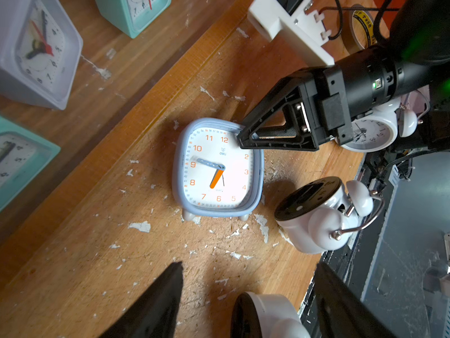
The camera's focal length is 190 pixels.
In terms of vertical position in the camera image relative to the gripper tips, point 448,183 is further up.
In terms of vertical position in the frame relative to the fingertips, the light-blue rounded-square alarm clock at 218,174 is further up.
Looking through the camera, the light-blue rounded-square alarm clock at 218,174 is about 19.0 centimeters away.
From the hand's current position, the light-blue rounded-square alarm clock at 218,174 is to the left.
